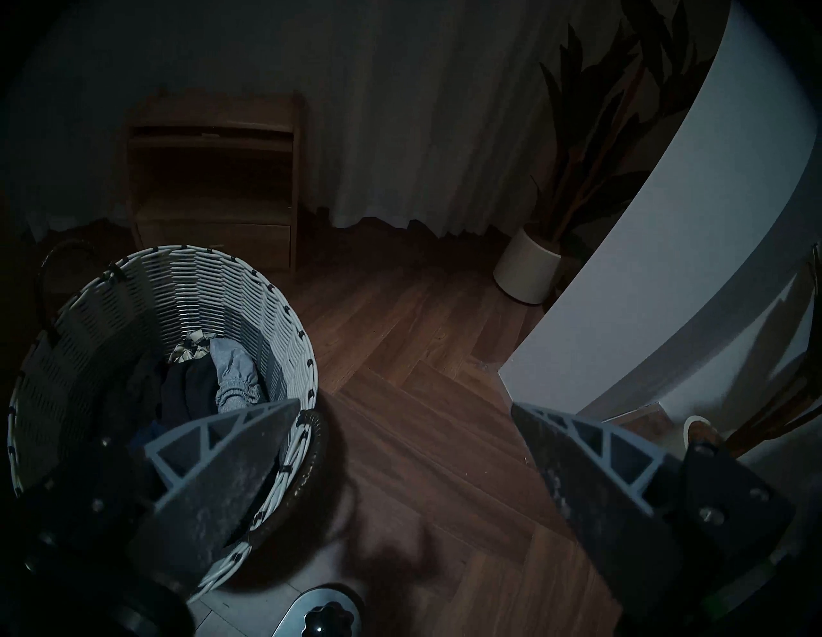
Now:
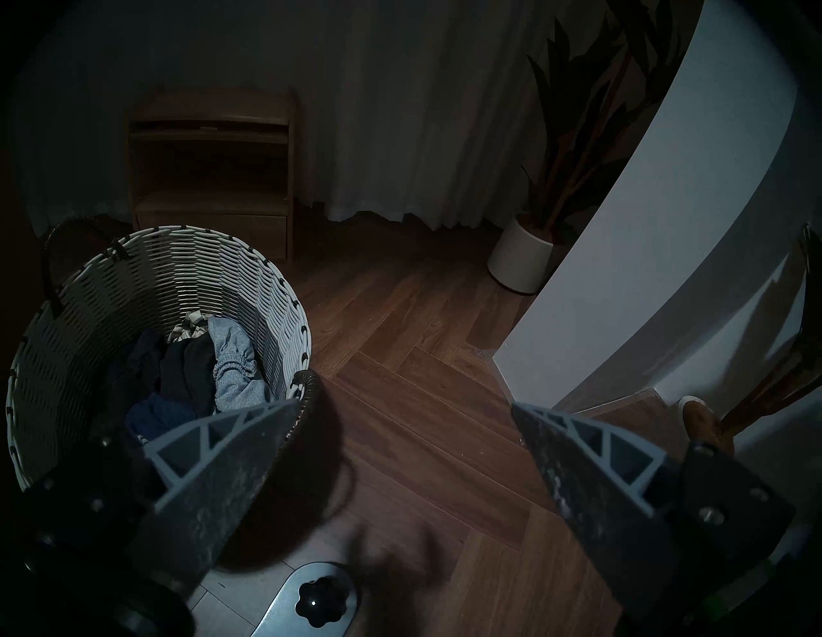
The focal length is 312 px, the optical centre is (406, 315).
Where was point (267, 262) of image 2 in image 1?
[272, 287]
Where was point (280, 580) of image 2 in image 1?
[285, 602]
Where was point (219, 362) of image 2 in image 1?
[221, 389]
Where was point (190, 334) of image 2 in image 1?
[192, 354]
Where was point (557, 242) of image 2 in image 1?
[565, 253]
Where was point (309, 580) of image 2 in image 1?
[315, 607]
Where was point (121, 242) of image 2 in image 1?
[119, 264]
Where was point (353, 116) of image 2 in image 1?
[359, 121]
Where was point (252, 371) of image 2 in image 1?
[256, 397]
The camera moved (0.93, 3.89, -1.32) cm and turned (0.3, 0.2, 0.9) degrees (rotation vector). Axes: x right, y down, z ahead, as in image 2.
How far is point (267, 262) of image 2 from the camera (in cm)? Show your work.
Match in image 1: (272, 287)
Lens distortion: small
Corrected for the turn = (272, 287) rotated by (-0.3, -0.2, -0.9) degrees = (270, 291)
Parallax in y = 291 - 262 = 29 px
Pixels from centre = 291 - 315 = -24 px
Depth = (focal length * move down - pixels from centre * move ahead) / parallax = (312 * 3.89 - (-24) * (-1.32)) / 29 = (1213.68 - 31.68) / 29 = 1182 / 29 = 40.8 cm
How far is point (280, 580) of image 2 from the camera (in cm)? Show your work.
Match in image 1: (285, 602)
Lens distortion: too large to triangulate
Estimated depth ~ 40.2 cm
